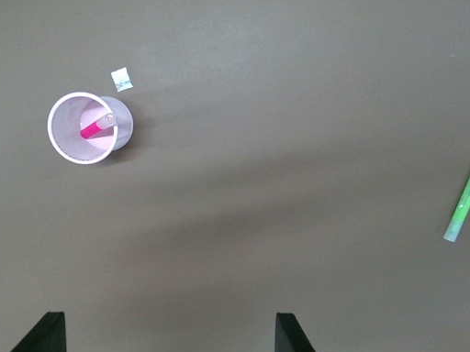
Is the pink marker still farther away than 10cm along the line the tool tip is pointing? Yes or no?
yes

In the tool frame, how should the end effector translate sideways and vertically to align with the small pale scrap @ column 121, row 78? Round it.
10cm to the left, then 19cm up

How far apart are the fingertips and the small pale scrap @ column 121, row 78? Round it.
43cm

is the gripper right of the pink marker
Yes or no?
yes

